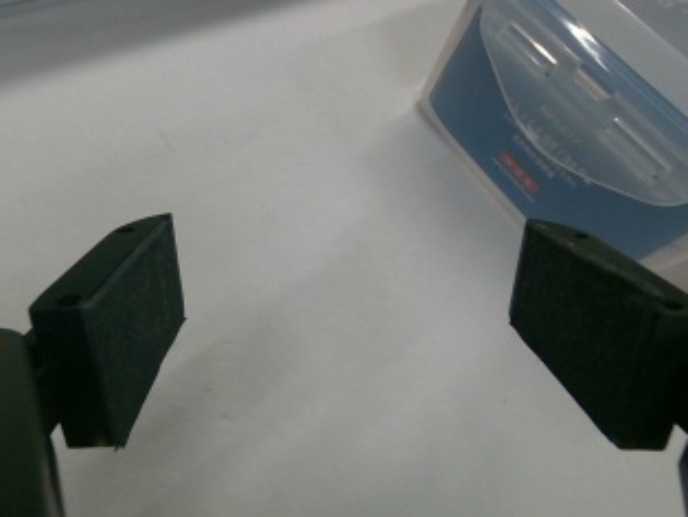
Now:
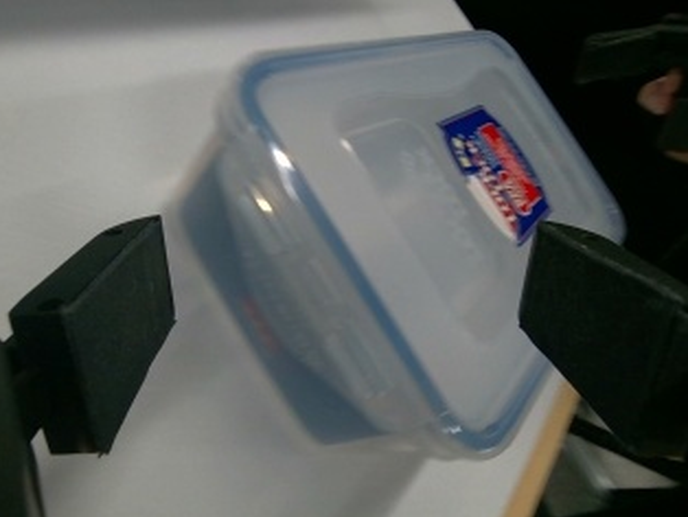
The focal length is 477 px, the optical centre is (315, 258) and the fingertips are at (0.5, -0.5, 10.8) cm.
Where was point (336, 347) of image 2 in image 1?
[612, 140]
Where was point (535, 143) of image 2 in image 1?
out of view
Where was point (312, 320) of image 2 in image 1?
[584, 127]
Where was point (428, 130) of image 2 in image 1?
out of view
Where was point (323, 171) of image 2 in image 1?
out of view
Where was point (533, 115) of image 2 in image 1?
out of view
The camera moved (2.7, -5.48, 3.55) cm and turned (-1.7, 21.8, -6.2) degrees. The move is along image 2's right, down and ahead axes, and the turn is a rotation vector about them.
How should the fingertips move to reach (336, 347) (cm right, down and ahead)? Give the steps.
In image 1: (612, 140)
Lens distortion: small
Corrected for the turn = (612, 140) rotated by (1.7, -21.8, 6.2) degrees = (411, 162)
Parallax in y = 162 - 347 = -185 px
Pixels from centre = 162 - 258 = -96 px
Depth = (focal length × move down - pixels from centre × move ahead) / parallax = (477 × (-5.48) - (-96) × 3.55) / (-185) = (-2613.96 - (-340.8)) / (-185) = -2273.16 / (-185) = 12.3 cm
Right of the camera = (x - centre x) × depth / focal length = (336 - 315) × 12.3 / 477 = 0.5 cm
Down from the camera = (y - centre y) × depth / focal length = (347 - 258) × 12.3 / 477 = 2.3 cm
Offset = (right, down, depth) - fingertips = (0.5, 2.3, 12.3) - (0.5, -0.5, 10.8) = (0.0, 2.8, 1.5) cm
Between the fingers? no
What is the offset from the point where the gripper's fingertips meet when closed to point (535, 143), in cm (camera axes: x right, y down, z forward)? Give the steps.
In image 1: out of view, so can't triangulate
Estimated depth ≈ 21.0 cm
Right of the camera = (x - centre x) × depth / focal length = (535 - 315) × 21.0 / 477 = 9.7 cm
Down from the camera = (y - centre y) × depth / focal length = (143 - 258) × 21.0 / 477 = -5.1 cm
Offset = (right, down, depth) - fingertips = (9.7, -5.1, 21.0) - (0.5, -0.5, 10.8) = (9.2, -4.6, 10.2) cm
Between the fingers? no
